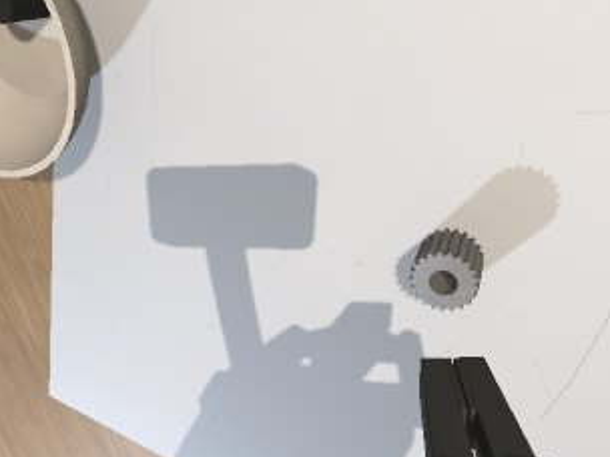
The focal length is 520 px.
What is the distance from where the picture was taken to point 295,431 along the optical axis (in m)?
0.299

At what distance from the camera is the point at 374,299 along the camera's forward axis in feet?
0.775

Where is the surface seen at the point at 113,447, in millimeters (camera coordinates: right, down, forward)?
(-136, 160, 384)

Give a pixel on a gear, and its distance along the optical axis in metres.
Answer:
(454, 259), 0.189 metres

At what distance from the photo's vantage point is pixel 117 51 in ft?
0.751

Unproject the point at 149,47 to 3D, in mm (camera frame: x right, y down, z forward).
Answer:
(-61, -73, 222)

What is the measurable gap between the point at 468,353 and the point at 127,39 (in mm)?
198

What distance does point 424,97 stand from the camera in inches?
7.39

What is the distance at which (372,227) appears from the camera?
0.721 feet

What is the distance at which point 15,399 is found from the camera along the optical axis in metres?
0.402

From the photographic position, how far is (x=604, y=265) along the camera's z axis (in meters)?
0.188

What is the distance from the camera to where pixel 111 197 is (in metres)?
0.269
